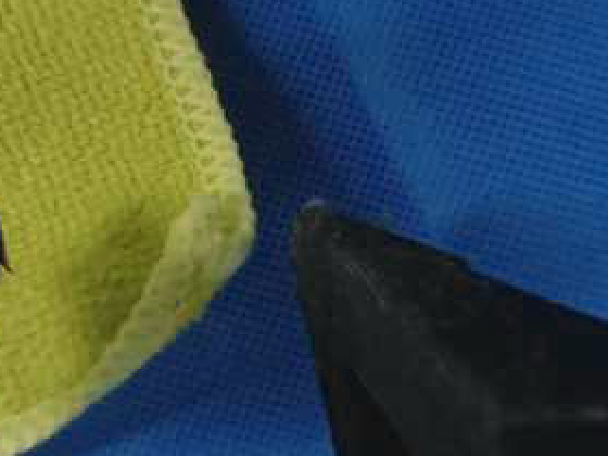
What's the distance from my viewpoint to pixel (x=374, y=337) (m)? roughly 0.118 m
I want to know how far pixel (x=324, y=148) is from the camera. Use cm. roughly 19.8 cm
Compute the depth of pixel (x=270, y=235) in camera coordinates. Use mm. roughly 195 mm
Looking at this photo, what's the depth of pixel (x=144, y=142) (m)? roughly 0.188 m
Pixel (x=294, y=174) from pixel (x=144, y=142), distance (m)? roughly 0.022 m
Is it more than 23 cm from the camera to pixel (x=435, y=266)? no
